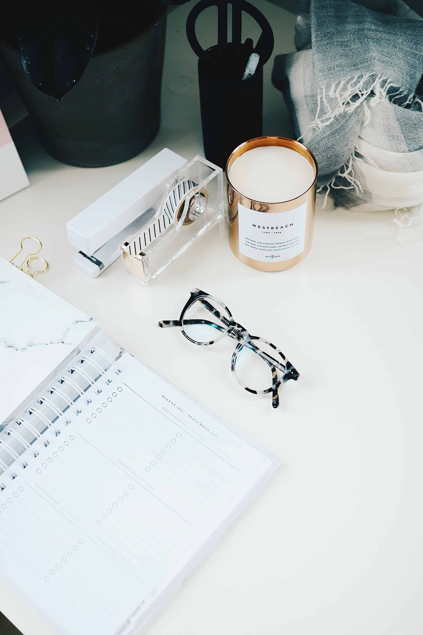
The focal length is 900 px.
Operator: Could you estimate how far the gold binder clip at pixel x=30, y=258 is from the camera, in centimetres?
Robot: About 97.8 centimetres
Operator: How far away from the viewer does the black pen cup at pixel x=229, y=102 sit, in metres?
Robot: About 0.952 metres
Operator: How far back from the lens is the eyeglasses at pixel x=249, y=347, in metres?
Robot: About 0.900 metres
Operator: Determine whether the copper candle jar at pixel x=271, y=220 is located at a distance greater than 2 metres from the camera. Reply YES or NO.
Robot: NO
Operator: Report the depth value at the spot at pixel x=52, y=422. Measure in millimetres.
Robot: About 862 millimetres
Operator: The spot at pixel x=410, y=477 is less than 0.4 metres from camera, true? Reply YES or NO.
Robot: NO
